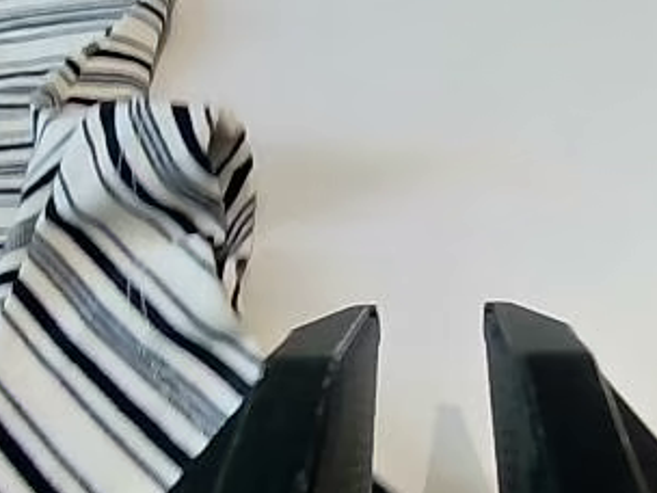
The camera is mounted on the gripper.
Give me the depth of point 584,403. I'd estimate 6.5 cm.
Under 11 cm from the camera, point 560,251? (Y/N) N
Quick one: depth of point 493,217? Somewhere near 15.4 cm.
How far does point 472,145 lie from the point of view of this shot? 17.1 cm.
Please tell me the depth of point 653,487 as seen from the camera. It's roughly 5.8 cm from the lens.
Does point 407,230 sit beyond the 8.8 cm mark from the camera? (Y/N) Y
